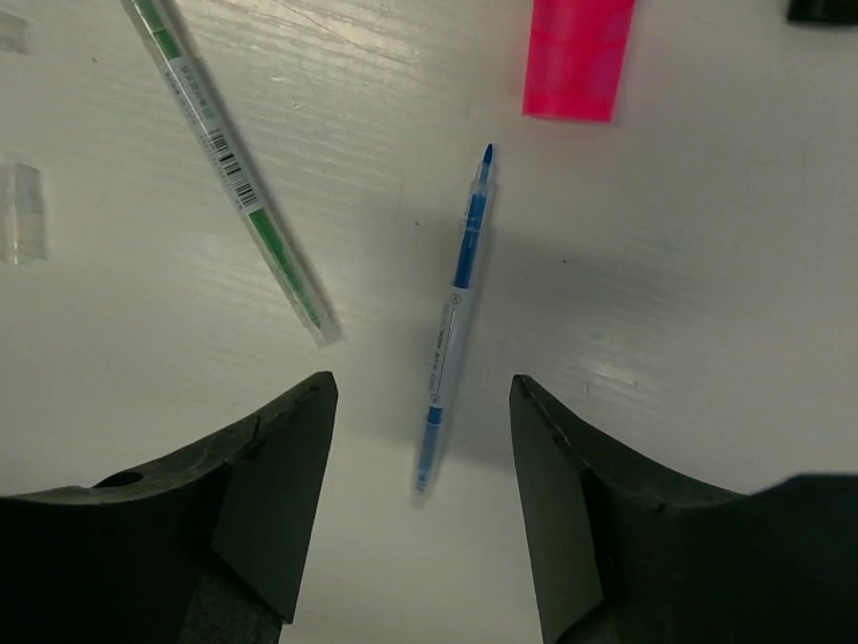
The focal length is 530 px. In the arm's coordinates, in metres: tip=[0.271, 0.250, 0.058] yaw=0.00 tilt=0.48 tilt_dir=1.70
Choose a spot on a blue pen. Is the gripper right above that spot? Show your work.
Blue pen: pixel (451, 341)
Spot straight below the gripper: (433, 324)
Offset right in the picture ≈ 0.006 m
Offset up in the picture ≈ -0.007 m
Picture right, in the arm's axes = (cos(yaw), sin(yaw)) = (cos(0.00), sin(0.00)) = (1.000, 0.000)
Picture up, in the arm's axes = (-sin(yaw), cos(yaw)) = (0.000, 1.000)
Move = offset right × picture right + offset up × picture up = 0.006 × (1.000, 0.000) + (-0.007) × (0.000, 1.000) = (0.006, -0.007) m
Target = tip + move = (0.271, 0.250) + (0.006, -0.007) = (0.277, 0.243) m
Length of the move = √(0.006² + (-0.007)²) = 0.009 m
Lined up (within 0.02 m)? 0.009 < 0.02, so yes
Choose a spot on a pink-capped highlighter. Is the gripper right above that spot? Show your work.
Pink-capped highlighter: pixel (579, 36)
Spot straight below the gripper: (433, 324)
Offset right in the picture ≈ 0.041 m
Offset up in the picture ≈ 0.090 m
Picture right, in the arm's axes = (cos(yaw), sin(yaw)) = (cos(0.00), sin(0.00)) = (1.000, 0.000)
Picture up, in the arm's axes = (-sin(yaw), cos(yaw)) = (0.000, 1.000)
Move = offset right × picture right + offset up × picture up = 0.041 × (1.000, 0.000) + 0.090 × (0.000, 1.000) = (0.041, 0.090) m
Target = tip + move = (0.271, 0.250) + (0.041, 0.090) = (0.312, 0.340) m
Length of the move = √(0.041² + 0.090²) = 0.099 m
Lined up (within 0.02 m)? 0.099 ≥ 0.02, so no
